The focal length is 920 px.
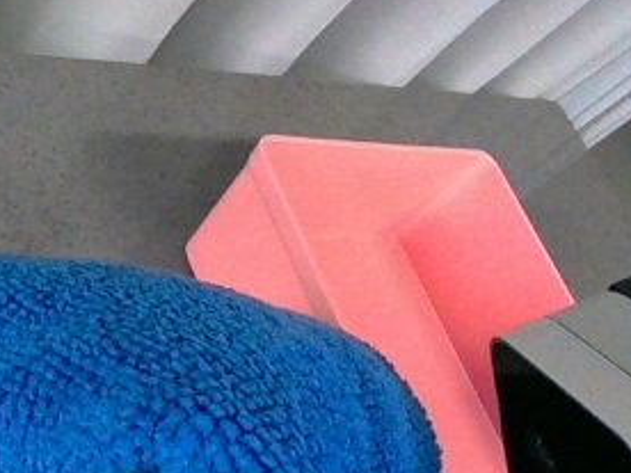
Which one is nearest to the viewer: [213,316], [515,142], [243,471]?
[243,471]

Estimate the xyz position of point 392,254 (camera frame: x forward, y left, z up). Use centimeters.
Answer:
(76.1, -6.1, -1.6)

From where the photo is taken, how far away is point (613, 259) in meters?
1.009

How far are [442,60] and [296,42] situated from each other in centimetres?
25.3

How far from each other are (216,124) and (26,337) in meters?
0.613

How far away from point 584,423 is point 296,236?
0.369 metres

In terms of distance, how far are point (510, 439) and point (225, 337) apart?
11.0 centimetres

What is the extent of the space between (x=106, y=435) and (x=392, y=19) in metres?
0.754

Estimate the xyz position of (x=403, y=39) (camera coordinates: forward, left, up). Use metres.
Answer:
(0.835, -0.074, 0.170)

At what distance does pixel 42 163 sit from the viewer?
56.9cm

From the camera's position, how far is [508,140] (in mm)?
1004

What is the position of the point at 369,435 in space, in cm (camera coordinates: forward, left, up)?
(10.1, -0.6, -2.2)

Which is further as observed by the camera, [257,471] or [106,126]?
[106,126]

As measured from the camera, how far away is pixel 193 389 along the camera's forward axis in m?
0.092

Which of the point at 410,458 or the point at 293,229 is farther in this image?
the point at 293,229

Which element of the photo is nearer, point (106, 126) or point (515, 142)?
point (106, 126)

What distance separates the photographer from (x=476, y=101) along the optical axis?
3.386ft

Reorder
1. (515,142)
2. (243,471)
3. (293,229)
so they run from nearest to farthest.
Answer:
(243,471) → (293,229) → (515,142)

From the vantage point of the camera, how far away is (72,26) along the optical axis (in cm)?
63.8

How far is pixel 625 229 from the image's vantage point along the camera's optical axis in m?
1.077

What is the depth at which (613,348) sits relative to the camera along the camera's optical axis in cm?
17.6

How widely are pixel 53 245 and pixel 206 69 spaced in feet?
0.861

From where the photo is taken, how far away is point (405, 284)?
753mm
